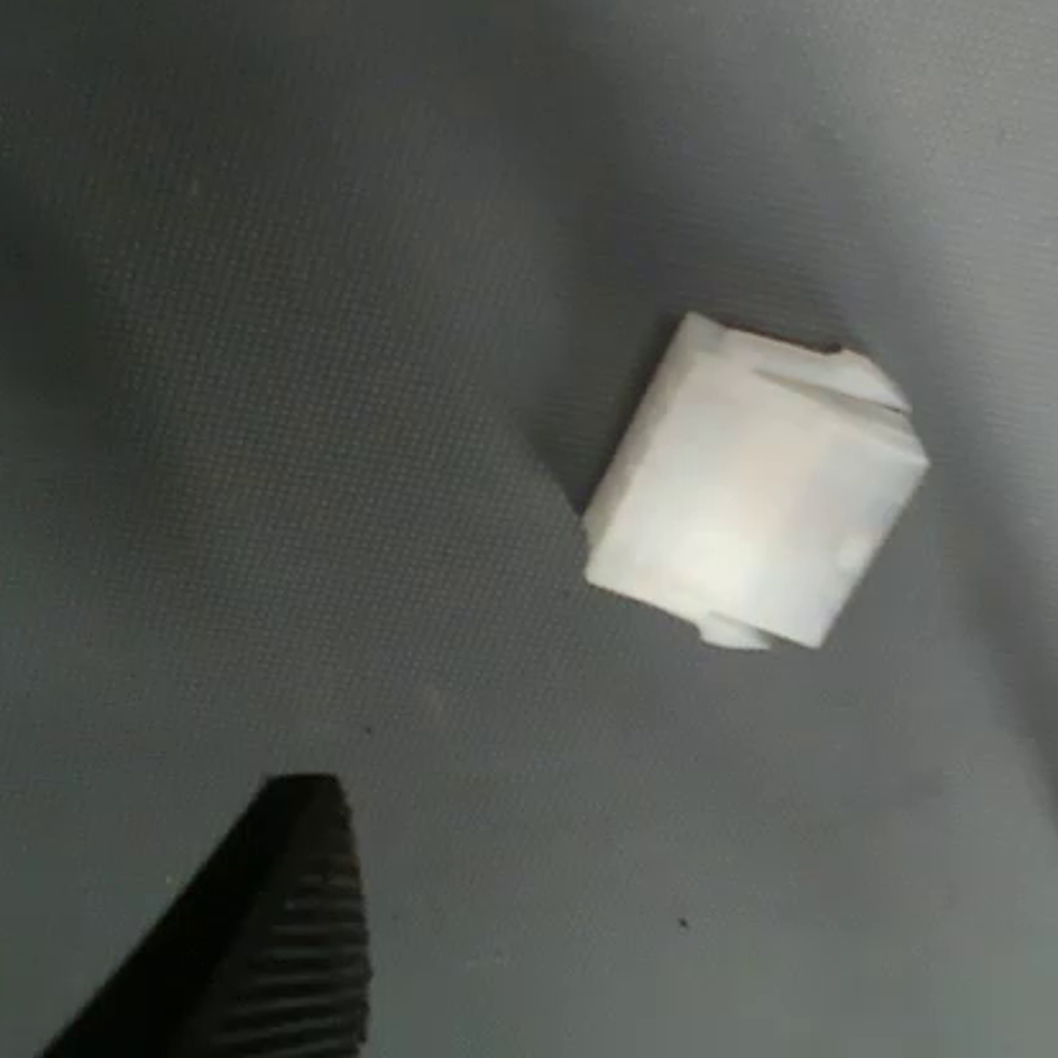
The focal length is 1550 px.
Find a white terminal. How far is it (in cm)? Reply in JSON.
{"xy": [767, 463], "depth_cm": 13.7}
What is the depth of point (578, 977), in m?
0.176
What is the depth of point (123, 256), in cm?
13.7
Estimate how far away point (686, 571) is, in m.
0.142
